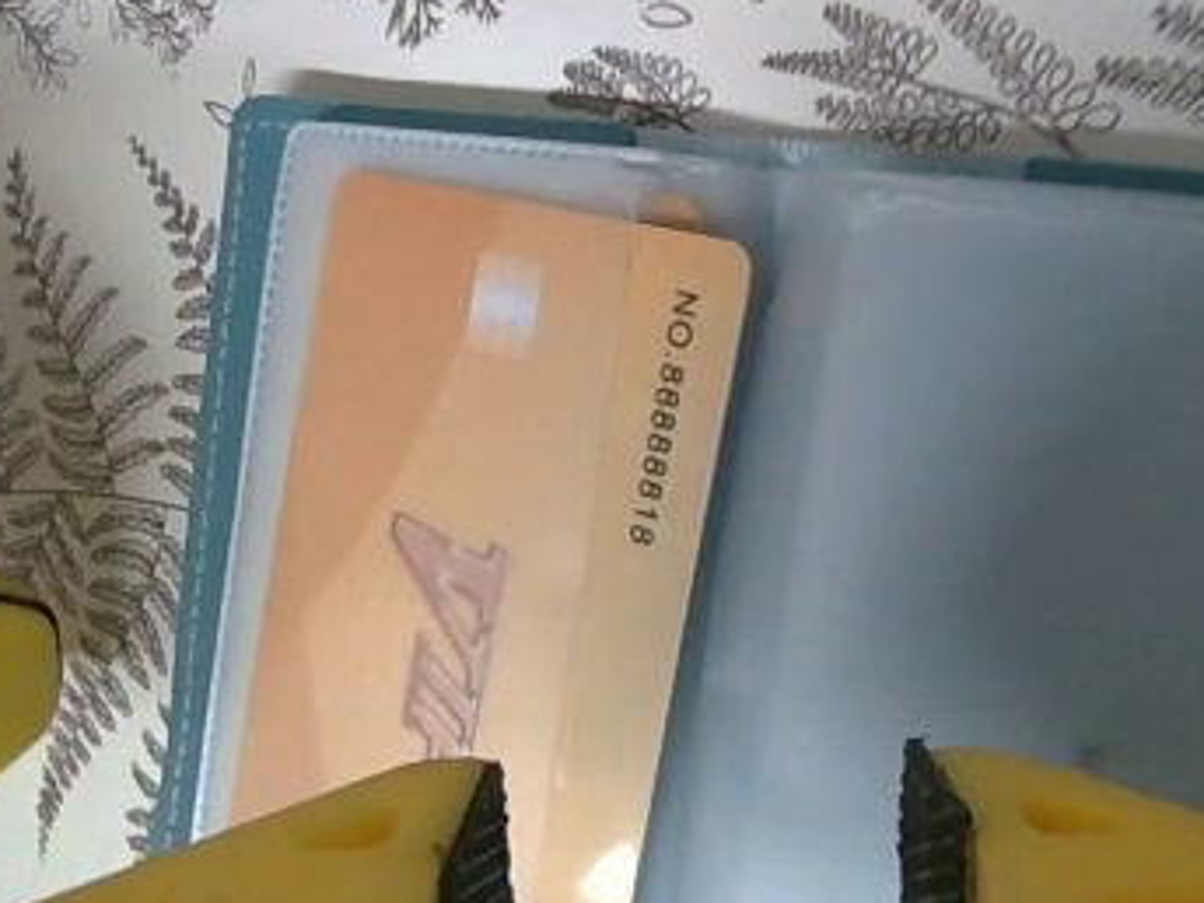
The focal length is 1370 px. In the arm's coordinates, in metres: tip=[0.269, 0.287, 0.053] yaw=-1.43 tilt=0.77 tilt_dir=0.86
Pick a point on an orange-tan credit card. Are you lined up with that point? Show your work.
Orange-tan credit card: pixel (519, 365)
Where the gripper would land, going straight down: (891, 737)
Offset right in the image ≈ -0.039 m
Offset up in the image ≈ 0.034 m
Image right, in the arm's axes = (cos(yaw), sin(yaw)) = (cos(-1.43), sin(-1.43)) = (0.140, -0.990)
Image up, in the arm's axes = (-sin(yaw), cos(yaw)) = (0.990, 0.140)
Move = offset right * image right + offset up * image up = -0.039 * (0.140, -0.990) + 0.034 * (0.990, 0.140) = (0.028, 0.043) m
Target = tip + move = (0.269, 0.287) + (0.028, 0.043) = (0.297, 0.330) m
Length of the move = sqrt(0.028^2 + 0.043^2) = 0.051 m
Lined up (within 0.02 m)? 0.051 >= 0.02, so no
